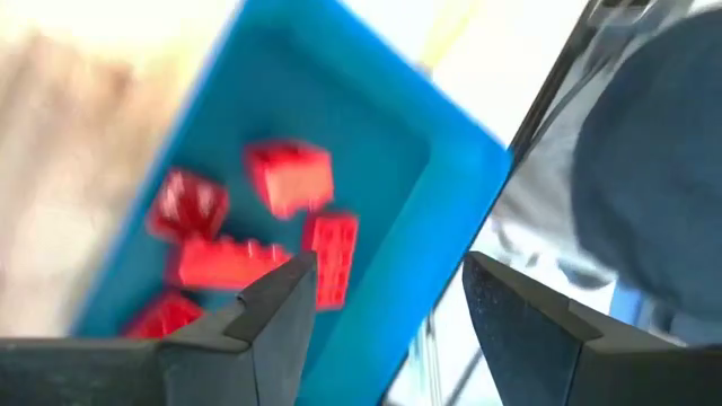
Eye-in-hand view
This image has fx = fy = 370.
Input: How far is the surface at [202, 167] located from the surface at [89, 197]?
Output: 0.059 m
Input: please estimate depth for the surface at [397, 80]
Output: 0.212 m
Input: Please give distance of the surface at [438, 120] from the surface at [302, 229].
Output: 0.120 m
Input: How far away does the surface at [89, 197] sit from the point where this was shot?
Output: 0.195 m
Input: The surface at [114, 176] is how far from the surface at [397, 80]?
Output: 0.166 m
